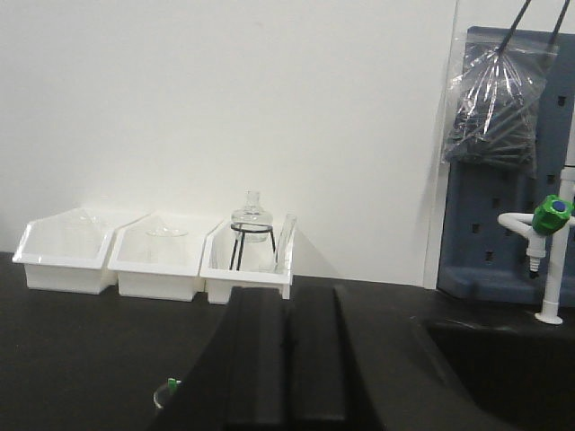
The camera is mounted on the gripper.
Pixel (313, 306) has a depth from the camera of 0.10 meters.
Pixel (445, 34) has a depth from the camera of 0.90 meters.
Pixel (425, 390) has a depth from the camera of 0.07 meters.
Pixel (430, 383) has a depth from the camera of 0.08 meters.
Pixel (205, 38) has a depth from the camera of 0.92 meters.
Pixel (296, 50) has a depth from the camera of 0.92 meters.
